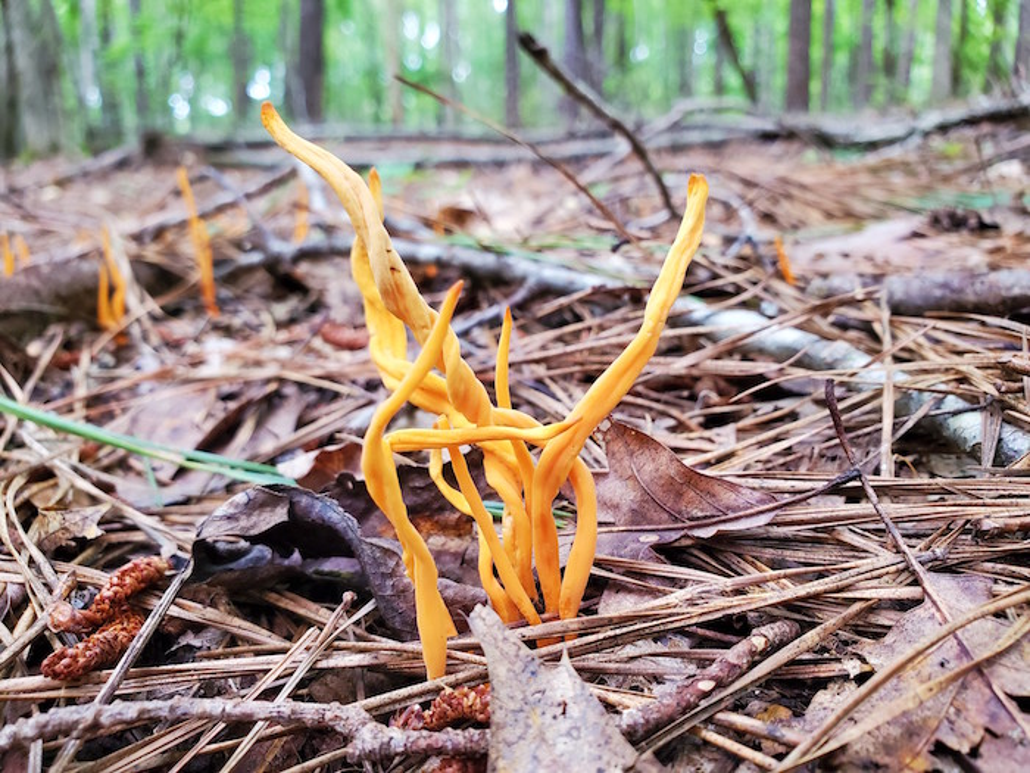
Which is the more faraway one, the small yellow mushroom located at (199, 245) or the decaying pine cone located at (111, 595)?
The small yellow mushroom.
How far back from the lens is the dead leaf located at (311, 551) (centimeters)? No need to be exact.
16 centimeters.
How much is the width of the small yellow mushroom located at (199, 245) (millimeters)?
6 millimeters.
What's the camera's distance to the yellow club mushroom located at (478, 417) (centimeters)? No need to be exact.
13 centimeters.
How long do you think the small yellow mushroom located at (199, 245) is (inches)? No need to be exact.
2 inches.
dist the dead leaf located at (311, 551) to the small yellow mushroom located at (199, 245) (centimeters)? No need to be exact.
19 centimeters.
